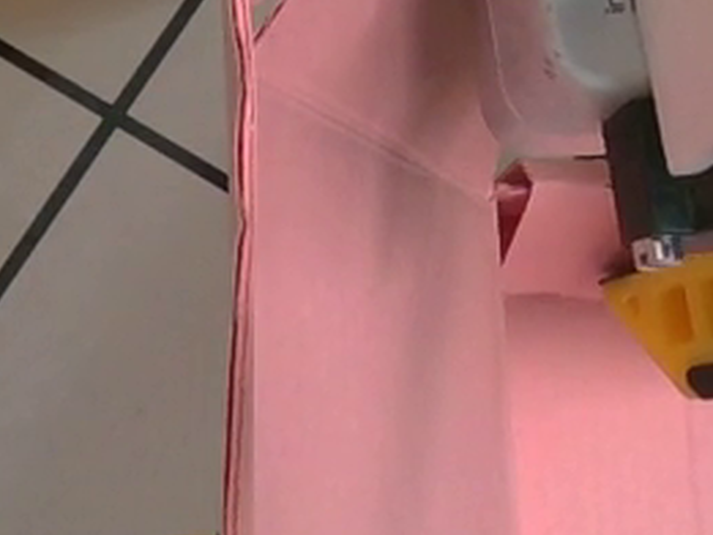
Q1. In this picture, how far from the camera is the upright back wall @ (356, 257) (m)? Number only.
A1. 0.144

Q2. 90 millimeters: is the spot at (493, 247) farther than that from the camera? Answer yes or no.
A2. Yes.

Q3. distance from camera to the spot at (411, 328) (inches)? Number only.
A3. 6.3

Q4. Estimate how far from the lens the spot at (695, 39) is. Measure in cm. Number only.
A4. 10.8

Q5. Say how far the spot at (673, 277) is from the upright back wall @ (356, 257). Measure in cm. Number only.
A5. 8.0

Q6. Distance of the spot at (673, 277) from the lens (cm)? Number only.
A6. 20.1

